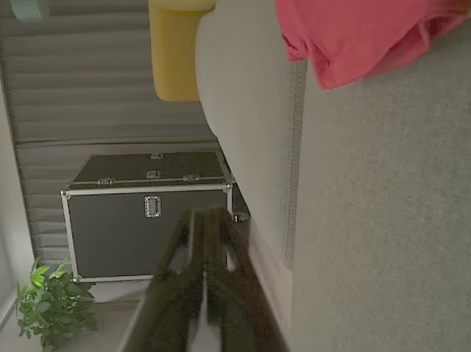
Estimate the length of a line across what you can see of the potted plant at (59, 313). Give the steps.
Real span ≈ 61.4 cm
Edge pixels: (27, 284), (80, 332)
Span in the image = √((80 - 27)² + (332 - 284)²) = 72 px
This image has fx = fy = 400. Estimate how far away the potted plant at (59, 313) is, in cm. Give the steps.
Depth = focal length × real span / span in the image = 400 × 61.4 / 72 = 341.1 cm
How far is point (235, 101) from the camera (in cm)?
87.6
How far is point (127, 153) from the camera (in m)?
3.72
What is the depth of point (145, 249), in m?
2.87
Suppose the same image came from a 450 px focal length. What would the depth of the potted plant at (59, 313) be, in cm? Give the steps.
Depth = focal length × real span / span in the image = 450 × 61.4 / 72 = 383.8 cm
